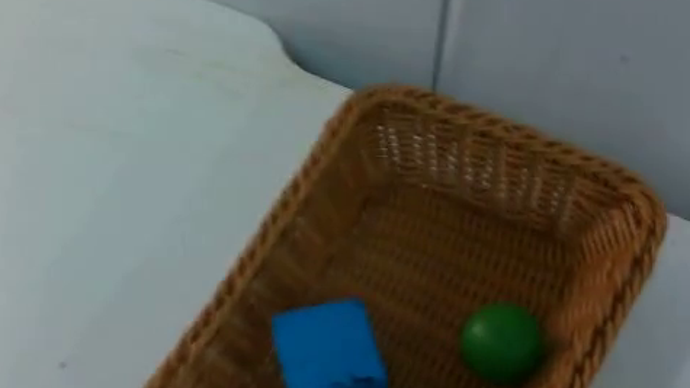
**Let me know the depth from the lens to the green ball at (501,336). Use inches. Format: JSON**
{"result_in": 18.7}

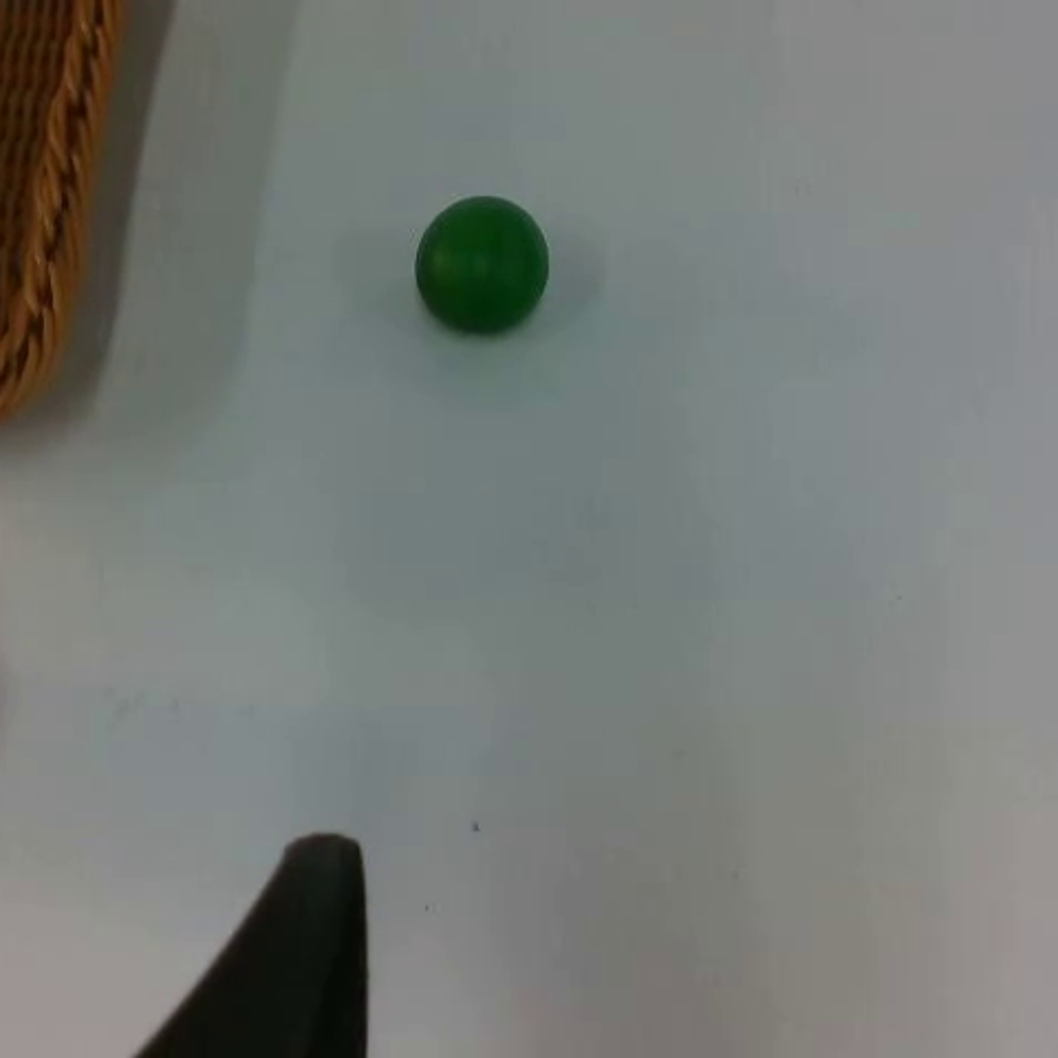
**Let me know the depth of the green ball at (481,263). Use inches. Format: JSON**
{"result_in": 16.9}

